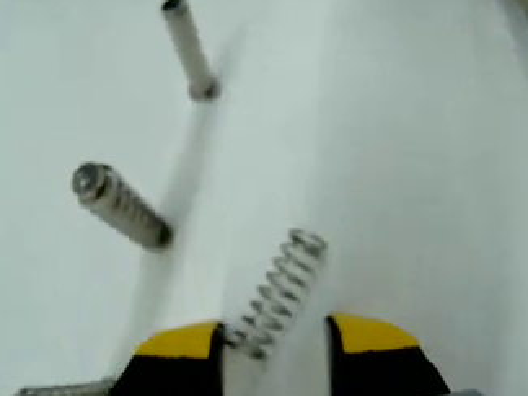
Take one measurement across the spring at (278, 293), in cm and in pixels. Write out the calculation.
Physical size ~ 1.7 cm
Opposite edges: (263, 284), (301, 307)
Size in the image = sqrt((301 - 263)**2 + (307 - 284)**2) = 44 px
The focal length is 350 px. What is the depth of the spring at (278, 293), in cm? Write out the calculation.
Distance from the camera = focal length * physical size / size in the image = 350 * 1.7 / 44 = 13.5 cm
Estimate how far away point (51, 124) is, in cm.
17.9
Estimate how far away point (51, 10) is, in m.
0.25
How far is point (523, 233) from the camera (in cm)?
12.5
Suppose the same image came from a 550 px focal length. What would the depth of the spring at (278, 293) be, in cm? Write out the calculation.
Distance from the camera = focal length * physical size / size in the image = 550 * 1.7 / 44 = 21.2 cm
